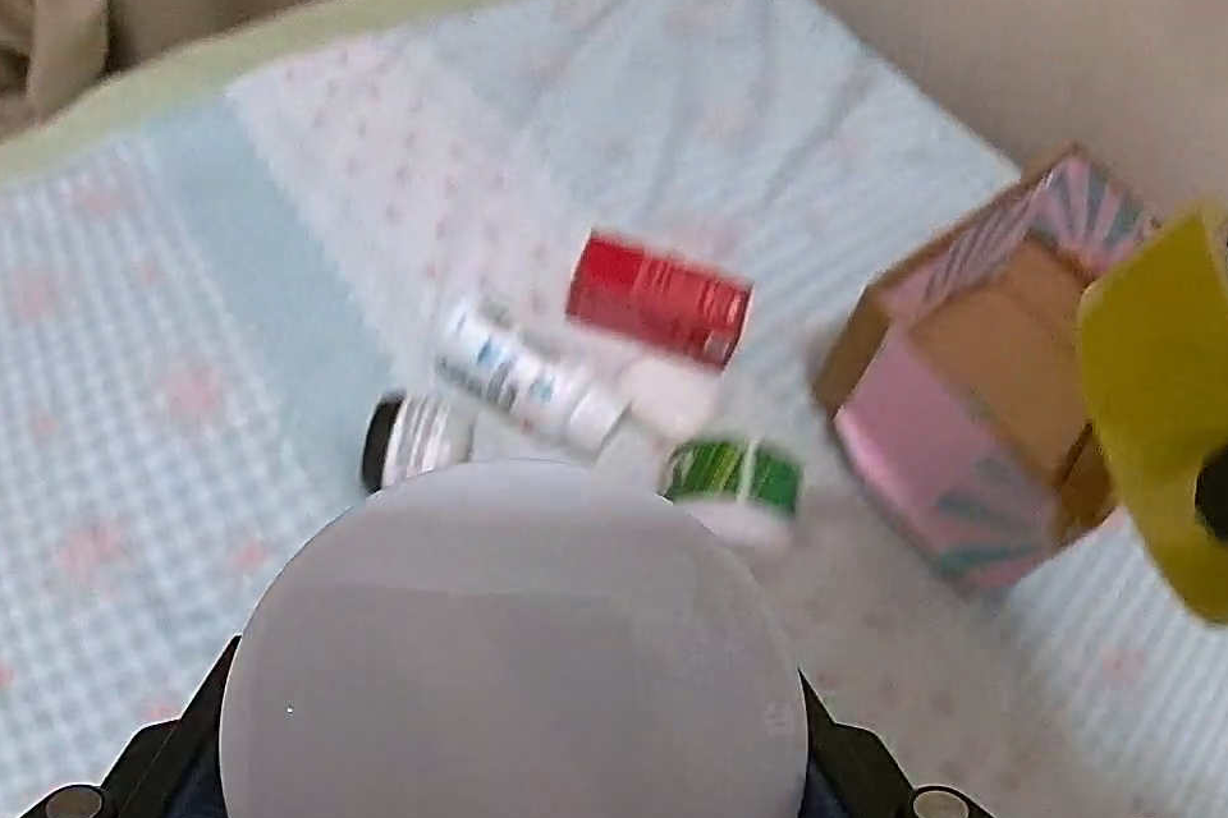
<question>Does the width of the red box at x=676, y=304 fall short of 12 cm? True or false?</question>
<answer>true</answer>
<question>is the white bottle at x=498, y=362 more than 2 cm across
True or false?</question>
<answer>true</answer>
